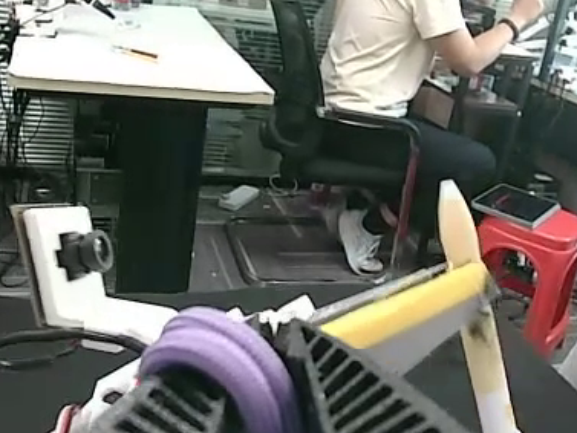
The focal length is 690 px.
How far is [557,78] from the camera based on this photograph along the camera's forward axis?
2.40 m

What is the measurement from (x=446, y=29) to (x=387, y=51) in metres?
0.17

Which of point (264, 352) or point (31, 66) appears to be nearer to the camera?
point (264, 352)

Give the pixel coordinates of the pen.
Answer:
(482, 328)

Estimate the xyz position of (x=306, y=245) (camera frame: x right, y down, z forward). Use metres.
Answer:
(0.062, 0.099, 2.338)

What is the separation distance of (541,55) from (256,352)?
251.8 cm

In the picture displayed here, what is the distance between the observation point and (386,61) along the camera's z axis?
1.94 m

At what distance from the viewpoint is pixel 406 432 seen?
97 mm

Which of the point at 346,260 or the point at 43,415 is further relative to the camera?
the point at 346,260

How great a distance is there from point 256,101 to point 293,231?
0.95m

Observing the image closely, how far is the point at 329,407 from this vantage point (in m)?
0.10

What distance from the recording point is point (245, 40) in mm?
2704

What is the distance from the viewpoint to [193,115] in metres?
1.59

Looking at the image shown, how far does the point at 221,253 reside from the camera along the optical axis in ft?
7.31

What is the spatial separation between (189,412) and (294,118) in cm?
194.9

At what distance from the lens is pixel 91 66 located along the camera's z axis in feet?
4.94

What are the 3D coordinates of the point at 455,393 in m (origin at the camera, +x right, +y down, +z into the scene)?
(0.155, 0.165, 0.633)

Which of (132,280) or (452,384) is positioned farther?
(132,280)
